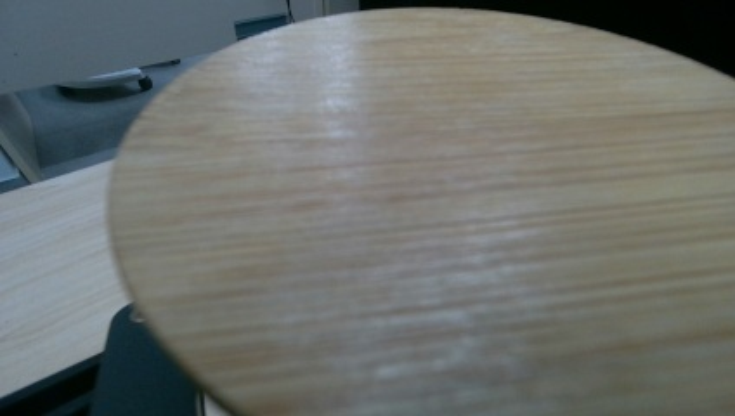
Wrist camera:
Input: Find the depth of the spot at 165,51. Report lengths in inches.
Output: Roughly 53.0 in.
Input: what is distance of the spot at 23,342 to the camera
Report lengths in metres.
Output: Roughly 0.248 m.
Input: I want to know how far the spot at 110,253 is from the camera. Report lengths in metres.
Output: Roughly 0.306 m.
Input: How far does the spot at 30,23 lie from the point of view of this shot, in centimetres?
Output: Roughly 112.9 cm.
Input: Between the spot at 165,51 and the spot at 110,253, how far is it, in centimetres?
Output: Roughly 130.8 cm.
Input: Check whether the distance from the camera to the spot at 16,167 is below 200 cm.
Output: Yes.
